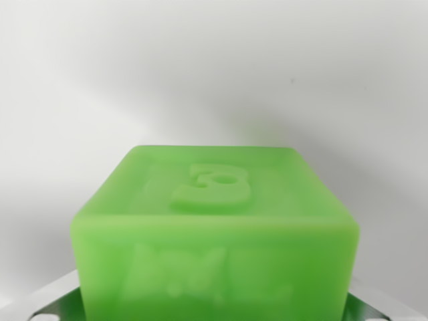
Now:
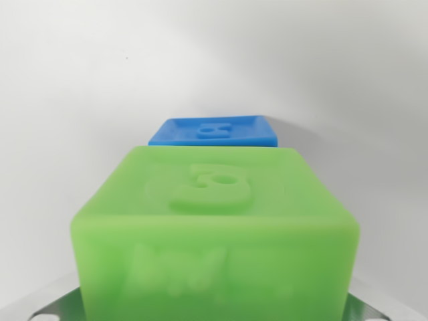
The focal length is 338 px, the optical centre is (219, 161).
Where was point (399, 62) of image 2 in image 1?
out of view
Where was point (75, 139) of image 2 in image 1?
out of view
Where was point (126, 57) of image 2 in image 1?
out of view
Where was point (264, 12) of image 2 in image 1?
out of view
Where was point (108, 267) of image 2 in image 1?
moved
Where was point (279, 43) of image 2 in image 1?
out of view
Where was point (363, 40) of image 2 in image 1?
out of view
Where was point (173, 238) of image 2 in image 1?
moved
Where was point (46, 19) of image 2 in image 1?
out of view
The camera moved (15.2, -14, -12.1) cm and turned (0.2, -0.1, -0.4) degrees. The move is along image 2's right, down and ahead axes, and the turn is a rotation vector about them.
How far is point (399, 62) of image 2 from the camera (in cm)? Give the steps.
Match in image 1: out of view, so can't triangulate
Depth: about 17.8 cm
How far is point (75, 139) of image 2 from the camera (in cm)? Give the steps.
Match in image 1: out of view, so can't triangulate
Depth: about 19.0 cm
